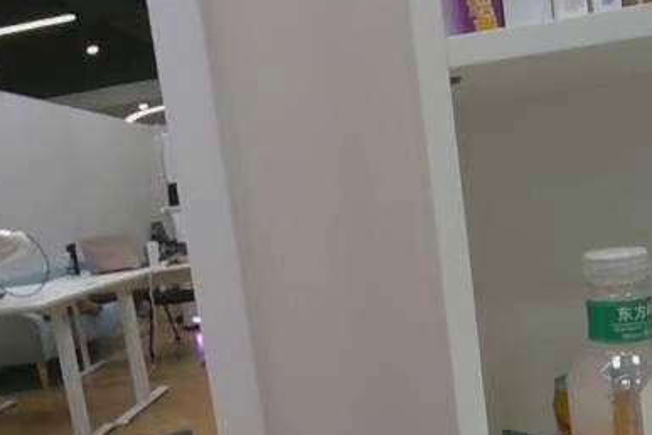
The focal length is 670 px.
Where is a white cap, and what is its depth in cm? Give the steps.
Position in the image: (609, 265)
Edge pixels: (583, 269), (650, 263)
Apparent size = √((650 - 583)² + (269 - 263)²) = 67 px
Physical size ≈ 4.0 cm
Depth = focal length · physical size / apparent size = 670 · 4.0 / 67 = 40.0 cm
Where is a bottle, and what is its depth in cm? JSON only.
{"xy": [624, 386], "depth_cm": 41.3}
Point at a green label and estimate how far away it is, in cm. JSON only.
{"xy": [617, 322], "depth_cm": 41.7}
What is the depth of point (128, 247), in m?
4.303
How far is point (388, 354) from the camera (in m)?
0.678
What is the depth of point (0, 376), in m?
4.429
